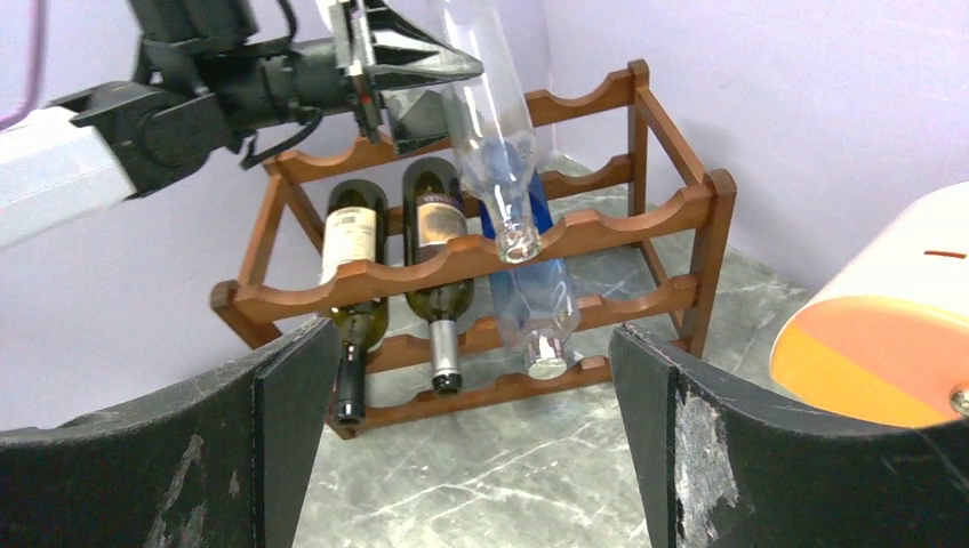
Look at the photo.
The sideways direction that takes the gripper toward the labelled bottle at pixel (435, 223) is left.
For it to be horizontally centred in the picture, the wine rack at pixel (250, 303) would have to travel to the right.
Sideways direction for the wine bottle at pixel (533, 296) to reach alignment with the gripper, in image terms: left.
